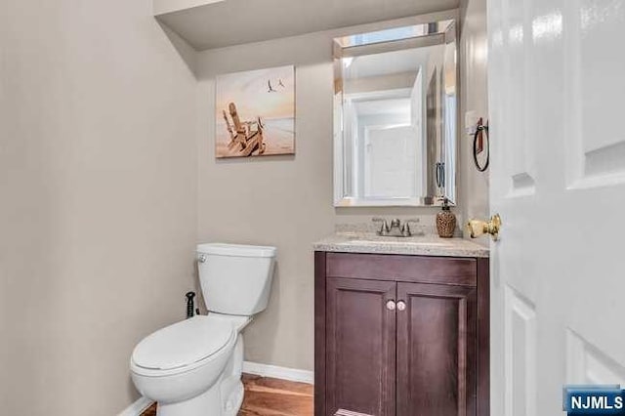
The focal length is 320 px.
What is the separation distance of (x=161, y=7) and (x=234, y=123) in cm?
71

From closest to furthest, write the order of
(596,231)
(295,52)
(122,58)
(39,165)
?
1. (596,231)
2. (39,165)
3. (122,58)
4. (295,52)

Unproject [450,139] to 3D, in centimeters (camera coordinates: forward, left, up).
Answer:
(167, -73, 36)

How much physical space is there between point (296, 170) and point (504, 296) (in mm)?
1387

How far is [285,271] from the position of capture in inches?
76.0

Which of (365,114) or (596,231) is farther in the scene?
(365,114)

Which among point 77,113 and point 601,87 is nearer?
point 601,87

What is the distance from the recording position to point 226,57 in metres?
2.07

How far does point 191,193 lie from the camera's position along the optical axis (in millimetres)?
2062

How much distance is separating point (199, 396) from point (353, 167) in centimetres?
135

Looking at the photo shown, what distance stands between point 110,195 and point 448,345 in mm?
1604

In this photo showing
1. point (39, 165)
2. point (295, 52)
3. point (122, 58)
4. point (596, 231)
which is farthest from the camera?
point (295, 52)

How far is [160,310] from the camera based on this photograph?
5.80 feet

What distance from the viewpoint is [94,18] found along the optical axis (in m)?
1.42

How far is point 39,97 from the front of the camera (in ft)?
3.99

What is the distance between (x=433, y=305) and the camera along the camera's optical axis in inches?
47.9

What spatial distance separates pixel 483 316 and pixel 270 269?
3.52ft

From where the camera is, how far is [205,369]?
123 centimetres

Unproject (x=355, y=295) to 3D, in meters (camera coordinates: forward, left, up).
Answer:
(1.30, -0.18, -0.36)

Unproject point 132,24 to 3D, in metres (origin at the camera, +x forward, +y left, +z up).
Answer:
(1.61, 0.92, 0.93)

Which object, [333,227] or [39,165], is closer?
[39,165]

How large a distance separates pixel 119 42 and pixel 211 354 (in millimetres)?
1518

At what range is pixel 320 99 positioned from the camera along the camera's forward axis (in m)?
1.88
